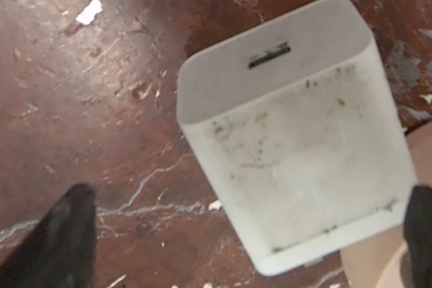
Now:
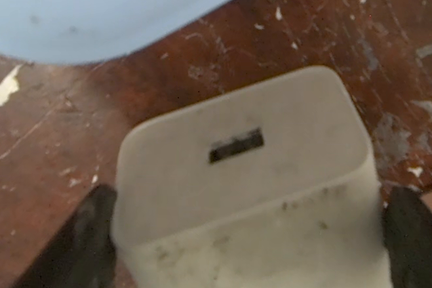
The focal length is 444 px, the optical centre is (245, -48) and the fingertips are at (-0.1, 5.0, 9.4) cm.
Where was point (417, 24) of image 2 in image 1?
out of view
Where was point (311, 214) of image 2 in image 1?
[330, 91]
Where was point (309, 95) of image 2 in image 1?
[327, 13]
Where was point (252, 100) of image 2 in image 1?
[283, 24]
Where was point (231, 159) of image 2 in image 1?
[265, 63]
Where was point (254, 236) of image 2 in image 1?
[287, 111]
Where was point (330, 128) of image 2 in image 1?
[342, 32]
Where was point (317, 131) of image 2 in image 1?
[332, 35]
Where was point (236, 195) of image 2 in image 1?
[270, 82]
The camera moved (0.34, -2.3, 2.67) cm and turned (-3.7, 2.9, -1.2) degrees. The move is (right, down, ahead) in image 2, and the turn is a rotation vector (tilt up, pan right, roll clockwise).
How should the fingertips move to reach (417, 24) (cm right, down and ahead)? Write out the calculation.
In image 1: out of view, so can't triangulate
Estimated depth ~ 11.2 cm
Right of the camera = (x - centre x) * depth / focal length = (417 - 245) * 11.2 / 444 = 4.3 cm
Down from the camera = (y - centre y) * depth / focal length = (24 - (-48)) * 11.2 / 444 = 1.8 cm
Offset = (right, down, depth) - fingertips = (4.3, 1.8, 11.2) - (-0.1, 5.0, 9.4) = (4.4, -3.2, 1.8) cm
Between the fingers? no
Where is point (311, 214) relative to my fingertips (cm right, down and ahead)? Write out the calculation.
In image 1: (330, 91)
Lens distortion: small
With the camera's turn undone = (330, 91) rotated by (3.7, -2.9, 1.2) degrees = (303, 61)
Disparity in y = 61 - 214 = -153 px
Pixels from centre = 61 - (-48) = 109 px
Depth = (focal length * move down - pixels from centre * move ahead) / disparity = (444 * (-2.3) - 109 * 2.67) / (-153) = (-1021.2 - 291.03) / (-153) = -1312.23 / (-153) = 8.6 cm
Right of the camera ~ 1.3 cm
Down from the camera ~ 4.7 cm
Offset = (right, down, depth) - fingertips = (1.3, 4.7, 8.6) - (-0.1, 5.0, 9.4) = (1.4, -0.3, -0.8) cm
Between the fingers? yes
